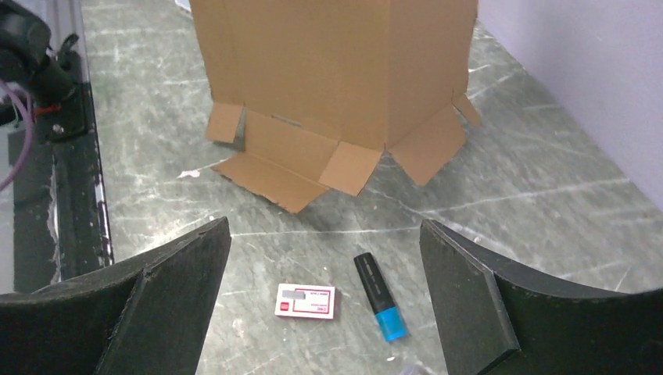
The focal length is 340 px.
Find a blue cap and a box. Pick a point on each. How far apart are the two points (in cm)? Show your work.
Blue cap: at (392, 327), depth ≈ 38.4 cm
Box: at (344, 66), depth ≈ 34.0 cm
Gap across the image ≈ 28.6 cm
Depth gap = 38.4 − 34.0 = 4.4 cm
Straight-line distance = √(gap across the image² + depth gap²) = √(28.6² + 4.4²) = 28.9 cm
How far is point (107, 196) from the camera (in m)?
0.48
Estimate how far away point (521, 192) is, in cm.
47.9
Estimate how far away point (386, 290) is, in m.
0.41
